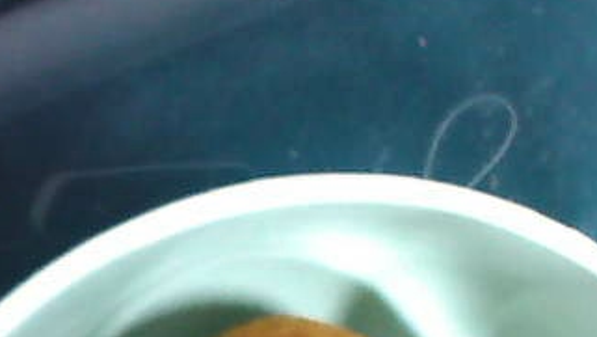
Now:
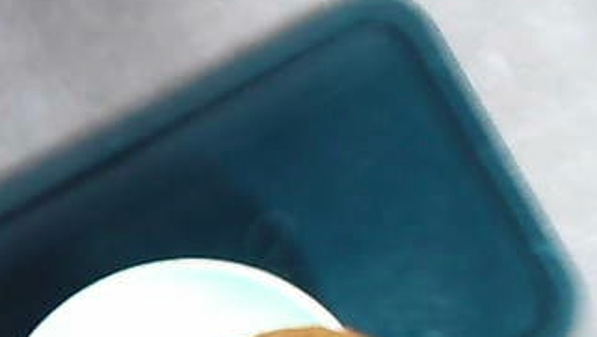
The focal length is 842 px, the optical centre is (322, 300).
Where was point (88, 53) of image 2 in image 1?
out of view
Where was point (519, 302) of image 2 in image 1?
out of view
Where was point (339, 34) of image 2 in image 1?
out of view
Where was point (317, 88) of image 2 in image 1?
out of view
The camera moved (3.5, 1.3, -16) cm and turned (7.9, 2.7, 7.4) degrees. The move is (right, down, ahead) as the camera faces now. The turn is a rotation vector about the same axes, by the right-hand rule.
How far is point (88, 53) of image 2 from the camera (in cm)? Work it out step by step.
Match in image 1: out of view, so can't triangulate
Depth by eye ≈ 31.7 cm
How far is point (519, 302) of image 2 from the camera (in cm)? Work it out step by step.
Match in image 1: out of view, so can't triangulate
Depth by eye ≈ 33.7 cm
